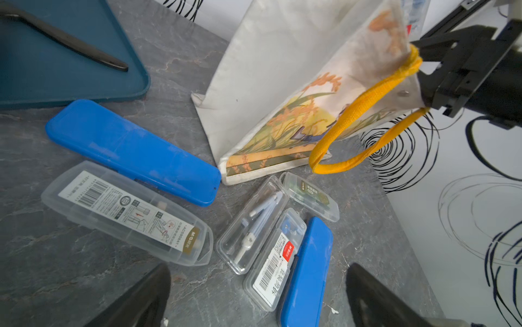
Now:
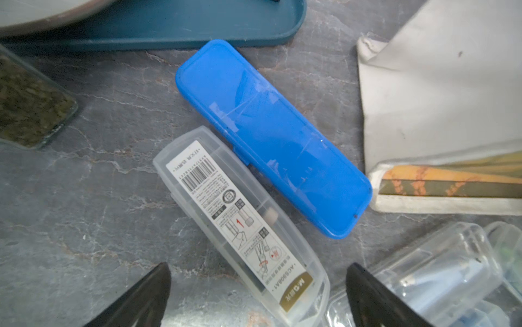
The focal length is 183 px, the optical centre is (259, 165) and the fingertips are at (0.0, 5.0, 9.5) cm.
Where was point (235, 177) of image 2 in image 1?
[126, 187]
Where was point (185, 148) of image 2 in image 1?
[74, 178]
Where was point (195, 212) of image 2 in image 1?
[98, 220]
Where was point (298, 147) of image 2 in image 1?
[169, 159]
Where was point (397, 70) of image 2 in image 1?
[216, 109]
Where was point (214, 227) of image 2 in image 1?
[119, 224]
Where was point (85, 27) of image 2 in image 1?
out of view
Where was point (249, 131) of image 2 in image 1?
[129, 156]
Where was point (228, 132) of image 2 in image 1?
[111, 160]
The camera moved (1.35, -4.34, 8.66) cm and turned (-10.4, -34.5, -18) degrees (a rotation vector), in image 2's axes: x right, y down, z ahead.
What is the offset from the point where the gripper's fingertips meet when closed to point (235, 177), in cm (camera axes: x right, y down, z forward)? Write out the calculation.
Match in image 1: (126, 187)
Lens distortion: small
Without the rotation = (126, 187) rotated by (10.4, 34.5, 18) degrees = (257, 133)
Parallax in y = 133 - 177 = -44 px
Pixels from centre = 133 - 165 = -32 px
Depth = (focal length * move down - pixels from centre * move ahead) / parallax = (183 * (-4.34) - (-32) * 8.66) / (-44) = (-794.22 - (-277.12)) / (-44) = -517.1 / (-44) = 11.8 cm
Right of the camera = (x - centre x) * depth / focal length = (235 - 259) * 11.8 / 183 = -1.5 cm
Down from the camera = (y - centre y) * depth / focal length = (177 - 165) * 11.8 / 183 = 0.8 cm
From the fingertips = (right, down, depth) - fingertips = (-1.5, 0.8, 11.8) - (0.0, 5.0, 9.5) = (-1.5, -4.2, 2.3) cm
Is that point where the fingertips would close? no
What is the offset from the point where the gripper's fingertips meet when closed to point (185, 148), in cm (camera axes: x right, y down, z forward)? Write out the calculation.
Match in image 1: (74, 178)
Lens distortion: small
Without the rotation = (74, 178) rotated by (10.4, 34.5, 18) degrees = (229, 117)
Parallax in x = 229 - 185 = 44 px
Pixels from centre = 229 - 259 = -30 px
Depth = (focal length * move right - pixels from centre * move ahead) / parallax = (183 * 1.35 - (-30) * 8.66) / 44 = (247.05 - (-259.8)) / 44 = 506.85 / 44 = 11.5 cm
Right of the camera = (x - centre x) * depth / focal length = (185 - 259) * 11.5 / 183 = -4.7 cm
Down from the camera = (y - centre y) * depth / focal length = (148 - 165) * 11.5 / 183 = -1.1 cm
From the fingertips = (right, down, depth) - fingertips = (-4.7, -1.1, 11.5) - (0.0, 5.0, 9.5) = (-4.7, -6.1, 2.0) cm
Is that point where the fingertips would close? no
